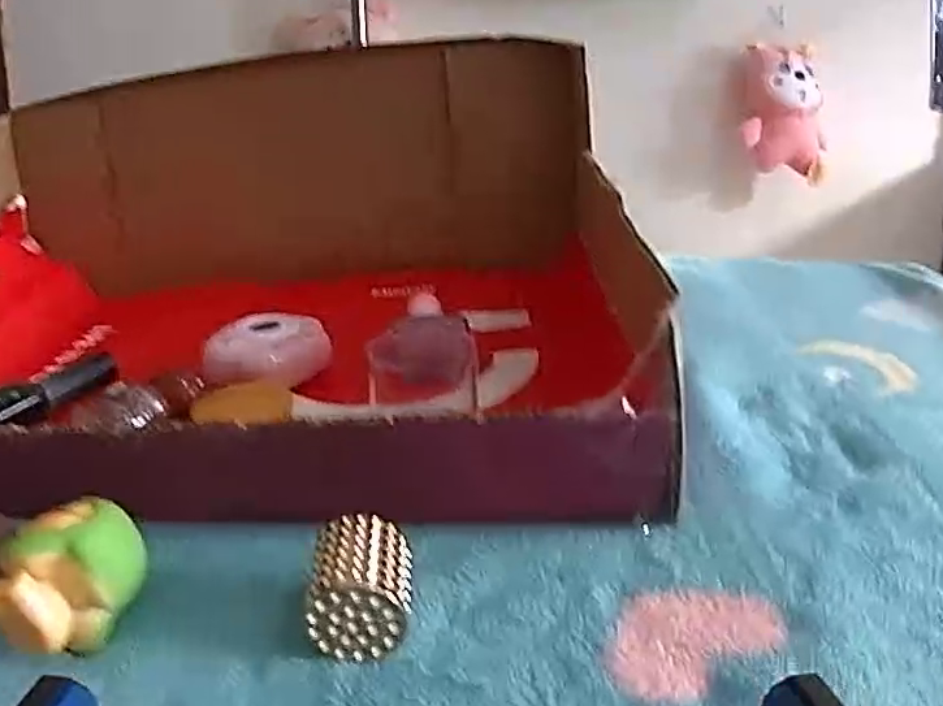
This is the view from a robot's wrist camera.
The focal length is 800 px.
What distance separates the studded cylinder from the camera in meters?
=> 0.183 metres.
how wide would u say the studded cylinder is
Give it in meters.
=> 0.024 metres.
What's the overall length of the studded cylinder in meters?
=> 0.037 metres.
